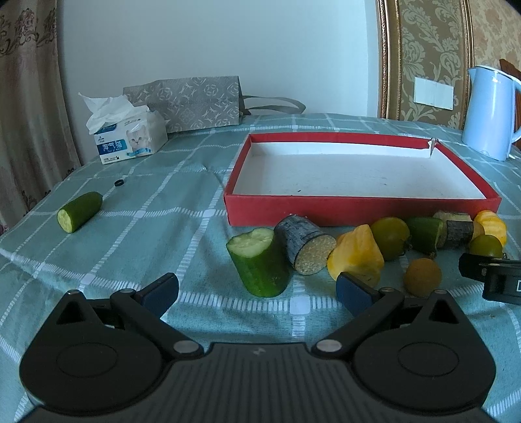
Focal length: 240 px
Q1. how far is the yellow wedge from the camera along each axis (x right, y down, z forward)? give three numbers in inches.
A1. (2.6, 1.1, 6.0)

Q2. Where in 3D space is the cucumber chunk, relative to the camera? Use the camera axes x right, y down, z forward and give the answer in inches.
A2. (0.1, 1.1, 5.8)

